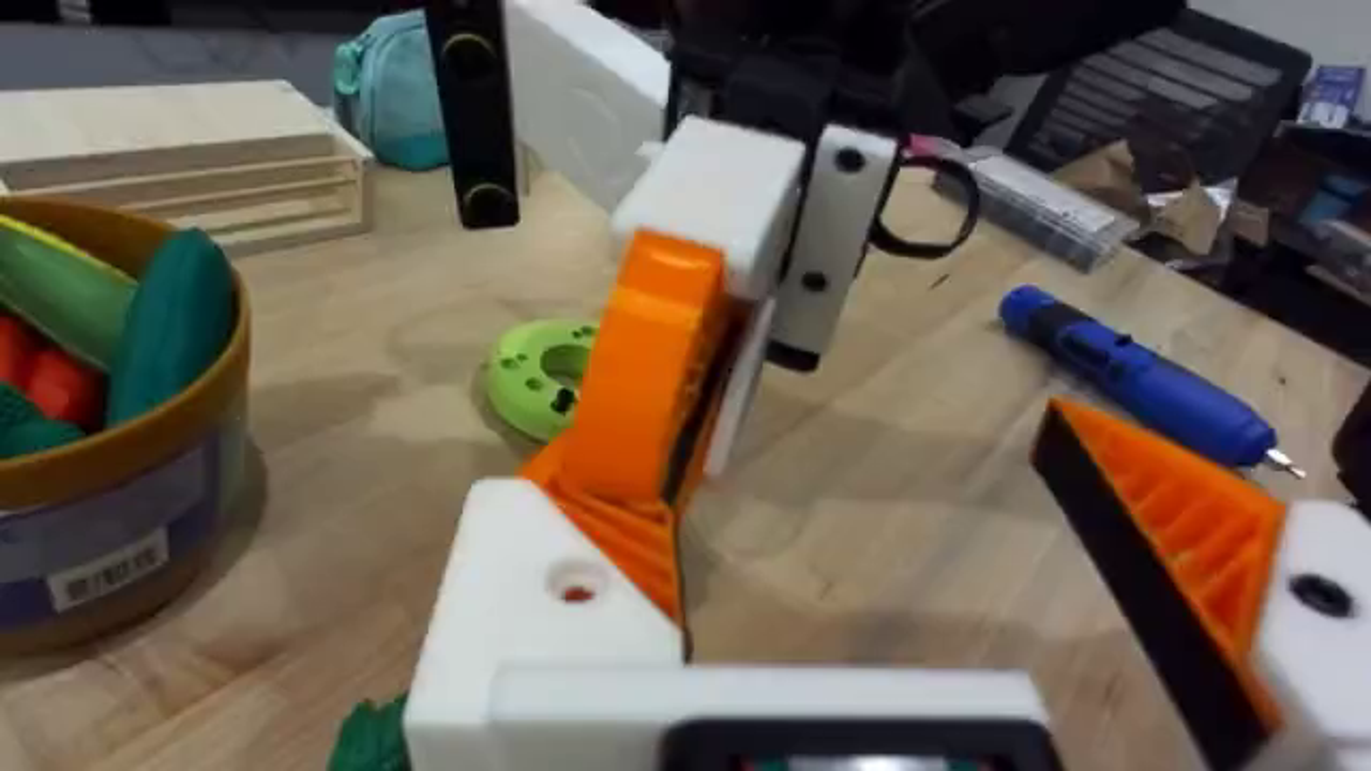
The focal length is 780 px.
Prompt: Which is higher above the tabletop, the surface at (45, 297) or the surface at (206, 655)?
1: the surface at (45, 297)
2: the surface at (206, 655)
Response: 1

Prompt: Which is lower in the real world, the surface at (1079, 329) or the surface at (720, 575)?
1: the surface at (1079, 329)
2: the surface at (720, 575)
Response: 2

